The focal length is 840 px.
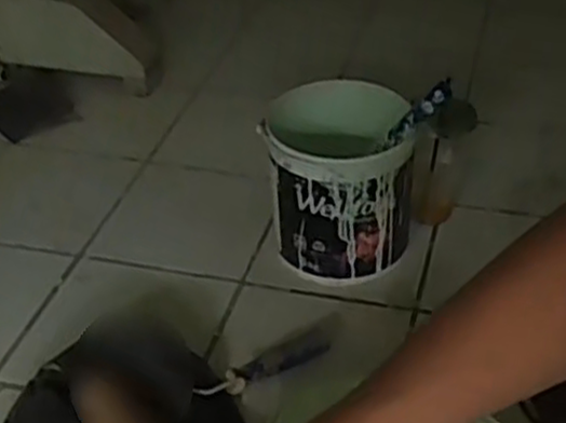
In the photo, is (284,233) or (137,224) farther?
(137,224)

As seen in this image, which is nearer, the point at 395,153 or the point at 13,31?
the point at 395,153

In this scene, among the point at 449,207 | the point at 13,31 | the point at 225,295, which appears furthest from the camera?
the point at 13,31

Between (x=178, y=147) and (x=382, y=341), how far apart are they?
45.7 cm

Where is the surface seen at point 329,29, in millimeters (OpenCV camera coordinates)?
(87, -326, 1544)

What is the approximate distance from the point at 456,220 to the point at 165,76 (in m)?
0.562

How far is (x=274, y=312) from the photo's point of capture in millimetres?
978

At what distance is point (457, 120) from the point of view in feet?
3.203

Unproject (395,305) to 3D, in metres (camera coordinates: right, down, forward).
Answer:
(0.134, 0.112, 0.985)

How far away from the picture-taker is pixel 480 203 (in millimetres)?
1109

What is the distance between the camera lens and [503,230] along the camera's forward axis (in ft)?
3.621

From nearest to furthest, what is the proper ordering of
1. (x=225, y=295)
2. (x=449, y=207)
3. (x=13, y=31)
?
(x=225, y=295) → (x=449, y=207) → (x=13, y=31)

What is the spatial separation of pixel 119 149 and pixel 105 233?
0.204 m

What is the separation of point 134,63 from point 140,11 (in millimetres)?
273

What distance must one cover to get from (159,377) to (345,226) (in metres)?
0.265

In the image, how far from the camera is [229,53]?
62.49 inches

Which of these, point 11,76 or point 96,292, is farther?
point 11,76

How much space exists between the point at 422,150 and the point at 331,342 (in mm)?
277

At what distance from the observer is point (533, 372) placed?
396 mm

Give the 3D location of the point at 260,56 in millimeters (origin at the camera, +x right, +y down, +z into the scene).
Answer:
(-38, -280, 1563)

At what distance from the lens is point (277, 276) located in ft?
3.353

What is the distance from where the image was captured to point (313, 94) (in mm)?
1026

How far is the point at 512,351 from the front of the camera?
0.392 m
